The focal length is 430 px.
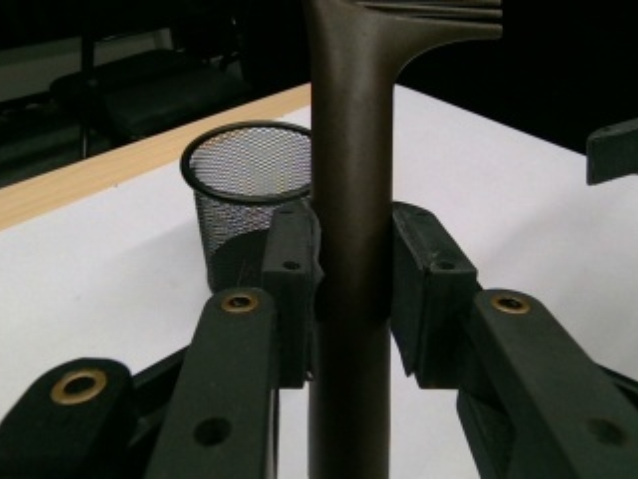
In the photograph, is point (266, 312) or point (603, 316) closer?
point (266, 312)

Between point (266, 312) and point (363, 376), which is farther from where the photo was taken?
point (363, 376)

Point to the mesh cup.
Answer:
[242, 196]

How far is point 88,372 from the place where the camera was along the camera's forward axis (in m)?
0.061

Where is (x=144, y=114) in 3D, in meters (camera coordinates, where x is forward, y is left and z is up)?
(0.965, 0.389, 0.278)

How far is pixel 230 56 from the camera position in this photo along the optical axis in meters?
1.266

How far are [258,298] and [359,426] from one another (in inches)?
1.63

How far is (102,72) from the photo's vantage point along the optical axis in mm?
1100

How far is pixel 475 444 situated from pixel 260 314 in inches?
1.65

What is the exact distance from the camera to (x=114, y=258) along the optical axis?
323mm

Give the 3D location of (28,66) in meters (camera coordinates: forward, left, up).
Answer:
(1.331, 0.896, 0.533)

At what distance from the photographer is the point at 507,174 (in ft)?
1.404

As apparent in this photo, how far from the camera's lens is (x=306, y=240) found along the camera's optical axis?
8.5cm

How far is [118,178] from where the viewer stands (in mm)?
435

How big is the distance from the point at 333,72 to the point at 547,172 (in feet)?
1.368

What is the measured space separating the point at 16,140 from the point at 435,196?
5.938 feet

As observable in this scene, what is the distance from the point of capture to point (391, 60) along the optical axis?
0.284ft

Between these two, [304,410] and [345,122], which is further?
[304,410]
